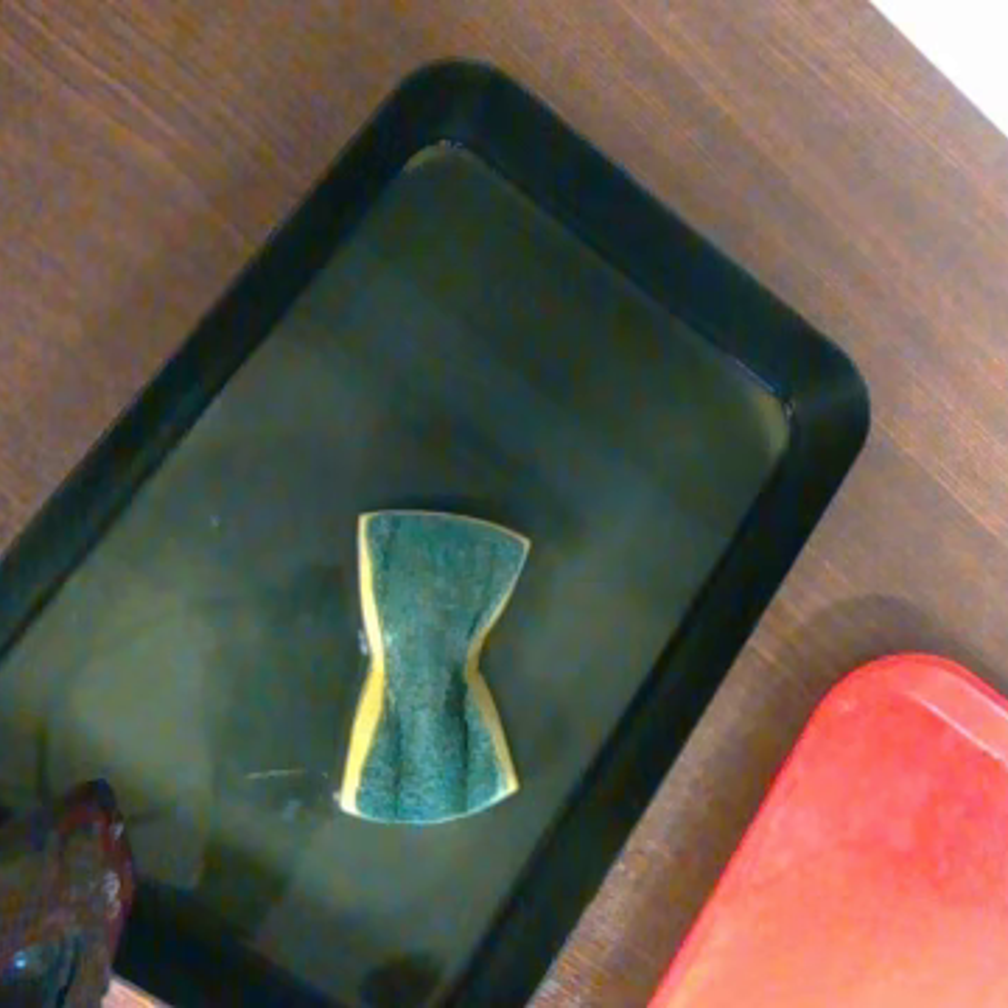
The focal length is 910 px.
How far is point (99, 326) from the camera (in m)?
0.28
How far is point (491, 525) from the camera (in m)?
0.31
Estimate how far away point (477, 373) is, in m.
0.32
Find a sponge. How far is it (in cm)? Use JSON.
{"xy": [427, 768], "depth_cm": 26.9}
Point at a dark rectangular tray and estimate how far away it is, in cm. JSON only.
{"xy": [488, 351], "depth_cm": 31.7}
